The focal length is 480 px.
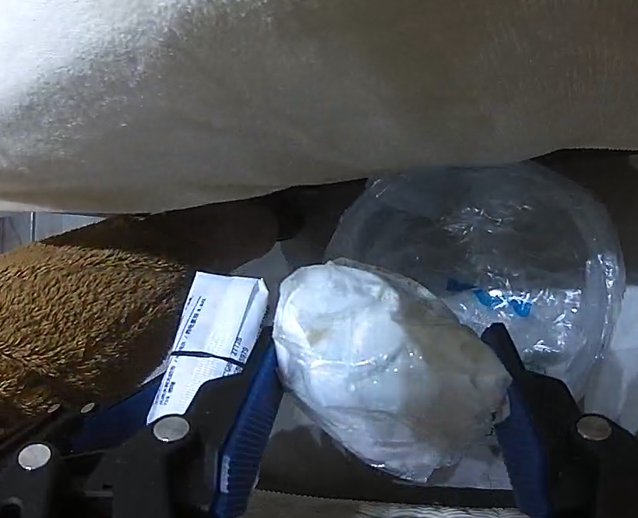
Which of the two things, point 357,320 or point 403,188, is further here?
point 403,188

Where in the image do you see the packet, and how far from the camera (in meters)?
[218,328], 0.155 meters

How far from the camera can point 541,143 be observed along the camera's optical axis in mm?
165

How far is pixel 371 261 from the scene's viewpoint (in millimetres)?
460

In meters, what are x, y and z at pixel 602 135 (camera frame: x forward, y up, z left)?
(0.148, 0.044, -0.103)

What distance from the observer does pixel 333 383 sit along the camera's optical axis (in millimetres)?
91

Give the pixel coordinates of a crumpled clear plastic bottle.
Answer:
(510, 250)

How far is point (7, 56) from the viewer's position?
0.438 ft

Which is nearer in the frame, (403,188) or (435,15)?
(435,15)

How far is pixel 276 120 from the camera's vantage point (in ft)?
0.500

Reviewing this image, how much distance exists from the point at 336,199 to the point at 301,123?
0.420 m

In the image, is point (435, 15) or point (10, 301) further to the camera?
point (10, 301)

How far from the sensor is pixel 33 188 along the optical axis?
0.225 meters

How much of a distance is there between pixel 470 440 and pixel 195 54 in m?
0.114

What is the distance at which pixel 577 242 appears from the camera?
332 mm

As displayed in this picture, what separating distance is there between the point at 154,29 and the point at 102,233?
11.32 inches

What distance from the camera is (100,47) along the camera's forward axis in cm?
11.5

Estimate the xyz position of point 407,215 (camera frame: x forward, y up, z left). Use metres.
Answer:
(0.455, 0.042, -0.086)

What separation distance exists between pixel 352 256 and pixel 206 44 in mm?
330
